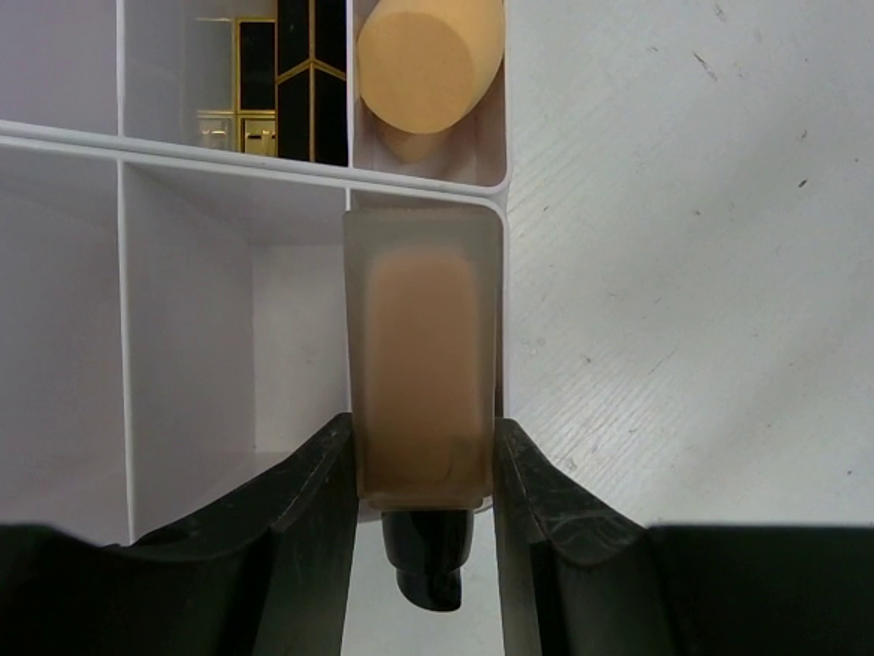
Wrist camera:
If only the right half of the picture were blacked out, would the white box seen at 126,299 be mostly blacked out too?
No
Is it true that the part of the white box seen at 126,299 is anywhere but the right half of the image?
Yes
